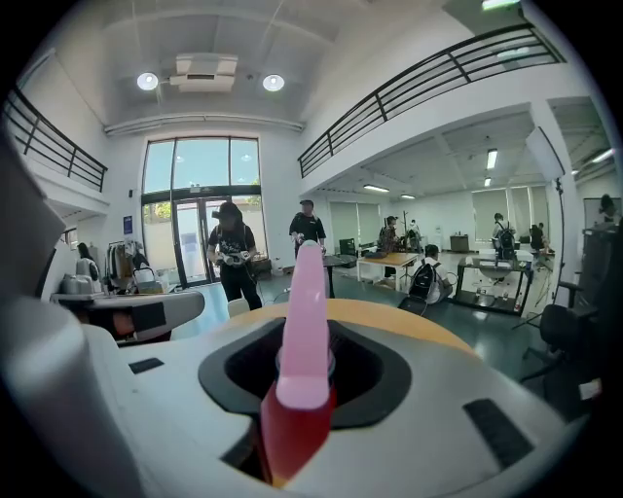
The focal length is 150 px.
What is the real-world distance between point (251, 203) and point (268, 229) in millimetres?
767

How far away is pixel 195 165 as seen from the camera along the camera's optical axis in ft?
8.798

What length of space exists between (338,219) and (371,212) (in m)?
1.501

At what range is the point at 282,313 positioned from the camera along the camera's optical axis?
53.8 cm

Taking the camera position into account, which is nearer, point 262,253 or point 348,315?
point 348,315

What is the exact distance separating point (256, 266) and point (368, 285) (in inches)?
92.01

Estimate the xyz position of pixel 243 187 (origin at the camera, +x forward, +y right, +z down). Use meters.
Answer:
(3.233, -1.603, -1.482)

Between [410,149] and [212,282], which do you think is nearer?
[410,149]

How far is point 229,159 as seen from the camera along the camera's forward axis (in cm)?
302.3

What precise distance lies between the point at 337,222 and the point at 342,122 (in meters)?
2.651

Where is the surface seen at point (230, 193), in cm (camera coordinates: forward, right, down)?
(310.6, -188.7, -130.9)

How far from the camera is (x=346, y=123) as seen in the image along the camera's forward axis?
2036 millimetres

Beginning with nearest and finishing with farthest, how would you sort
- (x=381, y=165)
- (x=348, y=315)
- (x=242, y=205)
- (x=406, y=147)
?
(x=348, y=315) → (x=406, y=147) → (x=381, y=165) → (x=242, y=205)

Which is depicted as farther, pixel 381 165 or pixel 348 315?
pixel 381 165

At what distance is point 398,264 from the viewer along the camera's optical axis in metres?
1.978

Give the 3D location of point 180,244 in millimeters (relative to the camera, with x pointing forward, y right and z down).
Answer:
(2688, -2925, -84)

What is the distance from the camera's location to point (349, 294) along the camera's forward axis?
7.184 feet

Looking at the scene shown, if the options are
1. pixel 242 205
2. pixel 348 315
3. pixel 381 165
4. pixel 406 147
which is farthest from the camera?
pixel 242 205

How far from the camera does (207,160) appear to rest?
2811 millimetres

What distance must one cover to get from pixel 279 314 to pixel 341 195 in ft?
14.403

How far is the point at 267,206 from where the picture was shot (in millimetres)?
3388

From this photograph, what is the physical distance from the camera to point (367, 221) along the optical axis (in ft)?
16.096

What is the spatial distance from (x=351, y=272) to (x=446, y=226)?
3846mm
